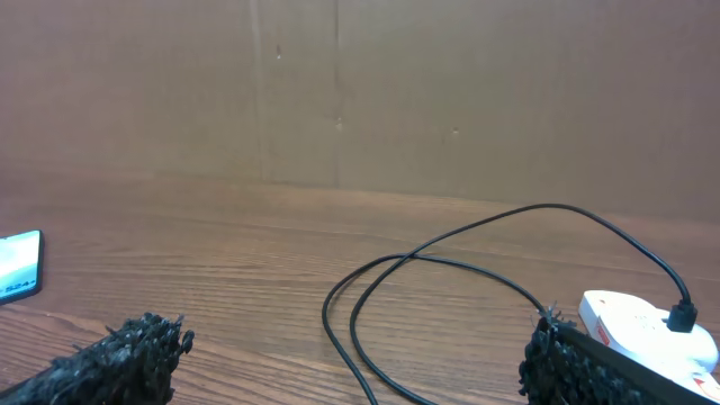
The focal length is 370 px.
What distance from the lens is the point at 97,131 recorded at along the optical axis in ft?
2.416

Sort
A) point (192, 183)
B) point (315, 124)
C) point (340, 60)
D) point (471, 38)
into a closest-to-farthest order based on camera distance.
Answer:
point (471, 38), point (340, 60), point (315, 124), point (192, 183)

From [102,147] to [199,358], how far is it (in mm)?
629

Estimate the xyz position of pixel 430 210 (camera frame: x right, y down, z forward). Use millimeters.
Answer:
(118, 16, 583)

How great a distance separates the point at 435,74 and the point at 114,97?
1.985ft

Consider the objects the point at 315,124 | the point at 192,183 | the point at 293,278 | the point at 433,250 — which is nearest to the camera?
the point at 293,278

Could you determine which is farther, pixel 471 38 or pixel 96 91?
pixel 96 91

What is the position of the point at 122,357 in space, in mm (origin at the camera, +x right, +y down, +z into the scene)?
(-47, 31, 72)

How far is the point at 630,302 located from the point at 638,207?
30.7 cm

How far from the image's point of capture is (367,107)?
0.603 m

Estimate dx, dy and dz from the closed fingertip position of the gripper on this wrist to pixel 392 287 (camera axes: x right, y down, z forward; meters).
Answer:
(0.040, 0.062, 0.314)

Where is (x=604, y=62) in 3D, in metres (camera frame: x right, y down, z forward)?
(0.348, -0.194, 0.506)

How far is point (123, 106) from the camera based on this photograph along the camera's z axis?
0.701 metres

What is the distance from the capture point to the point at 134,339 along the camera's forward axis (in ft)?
0.250

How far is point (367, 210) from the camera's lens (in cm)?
58.3

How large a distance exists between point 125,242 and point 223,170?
25.0cm

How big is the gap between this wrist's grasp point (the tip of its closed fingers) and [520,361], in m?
0.284

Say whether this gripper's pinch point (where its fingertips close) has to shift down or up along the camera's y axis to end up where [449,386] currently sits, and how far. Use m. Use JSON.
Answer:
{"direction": "down", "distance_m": 0.116}

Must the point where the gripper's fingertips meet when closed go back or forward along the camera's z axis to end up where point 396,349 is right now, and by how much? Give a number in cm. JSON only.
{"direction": "forward", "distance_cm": 23.4}

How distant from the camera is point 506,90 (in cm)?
54.8

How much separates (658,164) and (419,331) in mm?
474

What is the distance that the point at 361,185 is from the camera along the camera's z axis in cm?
65.8

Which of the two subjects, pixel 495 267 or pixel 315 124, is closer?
pixel 495 267

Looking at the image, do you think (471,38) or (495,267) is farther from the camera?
(471,38)

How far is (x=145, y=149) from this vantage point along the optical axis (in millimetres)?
728

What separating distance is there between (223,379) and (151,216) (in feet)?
1.173

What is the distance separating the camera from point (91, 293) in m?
0.399
